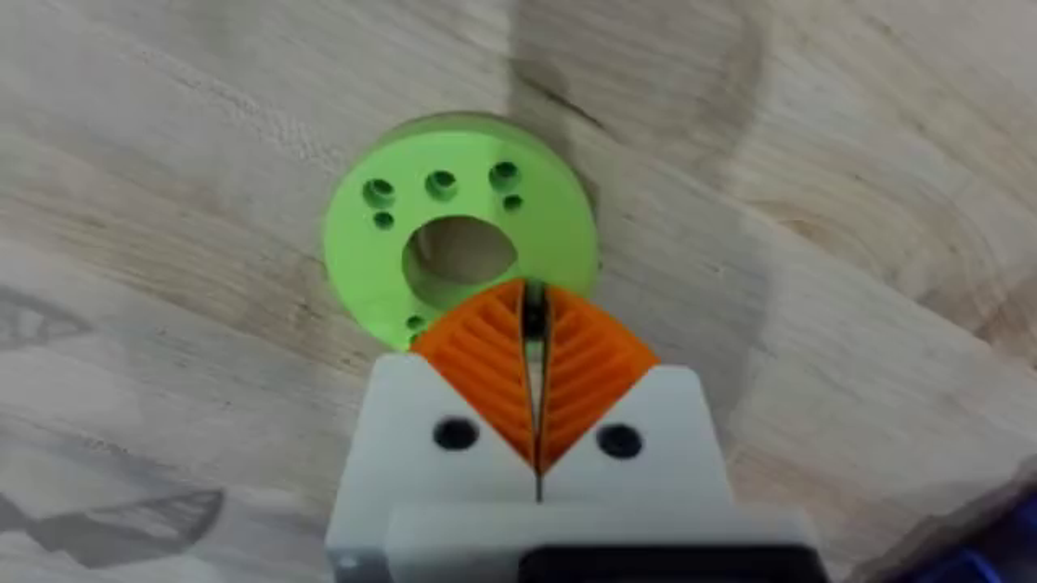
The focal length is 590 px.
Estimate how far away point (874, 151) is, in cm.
19.3
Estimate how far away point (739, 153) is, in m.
0.193
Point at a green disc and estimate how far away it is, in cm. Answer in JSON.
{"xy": [459, 164], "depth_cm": 17.8}
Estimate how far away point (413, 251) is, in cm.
21.1
